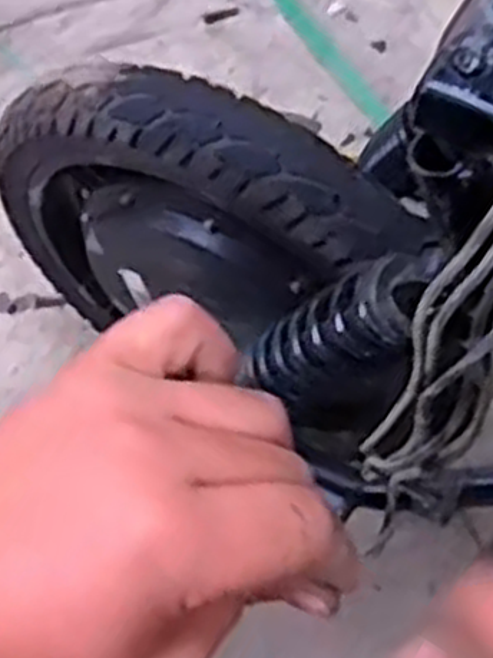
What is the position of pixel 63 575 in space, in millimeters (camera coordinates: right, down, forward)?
(-45, 61, 256)

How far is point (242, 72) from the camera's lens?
46.03 inches

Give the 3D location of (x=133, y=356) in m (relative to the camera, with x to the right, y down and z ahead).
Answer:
(-0.032, 0.008, 0.298)

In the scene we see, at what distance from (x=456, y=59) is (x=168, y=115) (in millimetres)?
308

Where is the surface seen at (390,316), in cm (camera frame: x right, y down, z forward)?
(6.1, -0.5, 45.6)

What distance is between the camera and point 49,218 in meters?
0.792

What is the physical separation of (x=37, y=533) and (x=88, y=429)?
29mm

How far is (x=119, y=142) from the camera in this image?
64.5cm

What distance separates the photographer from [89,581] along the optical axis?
0.253 m

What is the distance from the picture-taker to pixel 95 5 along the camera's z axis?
121.3 cm

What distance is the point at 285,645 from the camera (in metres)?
0.898

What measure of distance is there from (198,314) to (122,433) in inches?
2.05

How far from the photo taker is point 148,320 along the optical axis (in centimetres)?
29.8

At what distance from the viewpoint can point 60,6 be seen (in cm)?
121.5

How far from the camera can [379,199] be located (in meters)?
0.604

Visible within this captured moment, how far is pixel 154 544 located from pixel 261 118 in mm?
421
